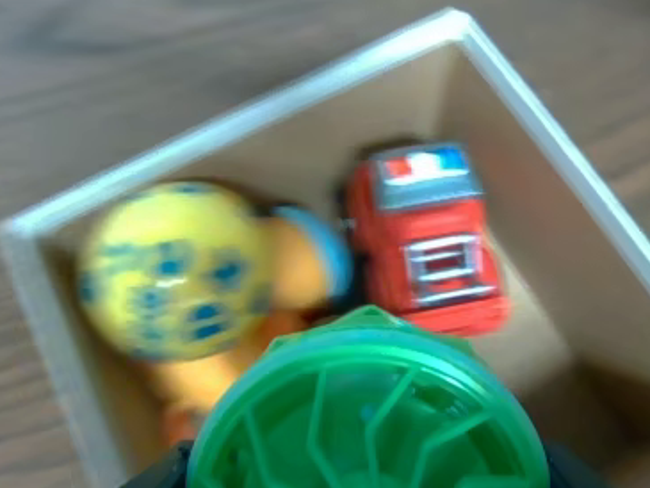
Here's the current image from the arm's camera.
For which would a laser rangefinder at the camera measure a longer light flight time: the yellow lettered ball or the round green spoked toy?
the yellow lettered ball

Treated as a south-up map, would the round green spoked toy lie to the north of the yellow lettered ball?
yes

Measuring how far the round green spoked toy is from the yellow lettered ball, with the tape's end hooked on the round green spoked toy, which way does the tape run across the photo: right or left?
left

Which edge of the photo, left or right, is the yellow lettered ball nearer to?
left

